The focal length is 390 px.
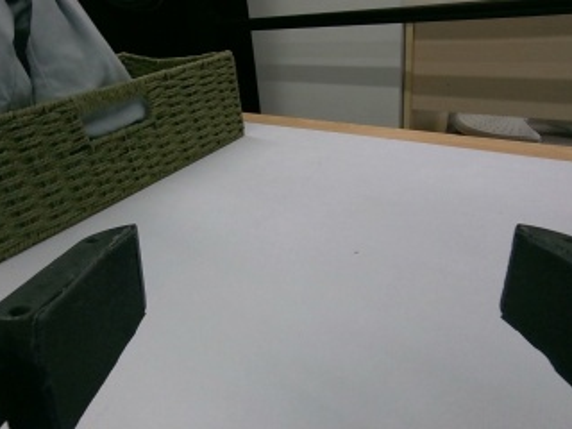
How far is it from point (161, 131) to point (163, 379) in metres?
0.315

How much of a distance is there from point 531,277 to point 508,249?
22.5 centimetres

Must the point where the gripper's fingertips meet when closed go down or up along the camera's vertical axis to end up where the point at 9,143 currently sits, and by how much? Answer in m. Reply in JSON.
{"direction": "up", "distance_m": 0.070}

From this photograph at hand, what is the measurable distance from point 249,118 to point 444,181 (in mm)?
398

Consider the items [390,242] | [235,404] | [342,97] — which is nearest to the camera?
[235,404]

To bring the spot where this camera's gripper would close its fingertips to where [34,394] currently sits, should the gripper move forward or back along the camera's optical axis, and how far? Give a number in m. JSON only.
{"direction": "back", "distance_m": 0.052}

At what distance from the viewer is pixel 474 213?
329mm

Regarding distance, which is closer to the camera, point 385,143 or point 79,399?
point 79,399

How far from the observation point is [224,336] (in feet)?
0.793

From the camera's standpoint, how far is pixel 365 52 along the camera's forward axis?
1.544 meters

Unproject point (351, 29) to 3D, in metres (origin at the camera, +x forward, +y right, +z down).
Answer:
(1.534, 0.260, -0.734)

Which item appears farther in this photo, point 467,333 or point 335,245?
point 335,245

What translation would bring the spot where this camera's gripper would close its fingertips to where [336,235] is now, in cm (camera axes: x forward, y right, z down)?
(21.2, 3.4, 0.9)

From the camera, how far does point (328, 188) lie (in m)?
0.398

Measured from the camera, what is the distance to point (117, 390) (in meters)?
0.216

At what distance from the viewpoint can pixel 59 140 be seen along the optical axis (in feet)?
1.211

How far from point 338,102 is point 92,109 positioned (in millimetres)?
1437

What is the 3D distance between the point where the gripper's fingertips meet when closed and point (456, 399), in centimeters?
13.6

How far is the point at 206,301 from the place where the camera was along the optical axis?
0.273 metres

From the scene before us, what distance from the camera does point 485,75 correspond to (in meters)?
1.356

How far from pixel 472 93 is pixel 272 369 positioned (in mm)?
1477

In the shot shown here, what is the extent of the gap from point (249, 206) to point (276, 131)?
224 millimetres

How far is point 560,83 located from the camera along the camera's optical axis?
123.3cm

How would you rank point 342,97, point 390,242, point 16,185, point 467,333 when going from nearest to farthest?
point 467,333 → point 390,242 → point 16,185 → point 342,97

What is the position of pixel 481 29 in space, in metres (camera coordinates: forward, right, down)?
(1.292, 0.657, -0.621)

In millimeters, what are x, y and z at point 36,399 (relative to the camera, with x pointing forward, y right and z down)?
(61, -40, 29)

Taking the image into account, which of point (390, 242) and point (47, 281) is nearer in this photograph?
point (47, 281)
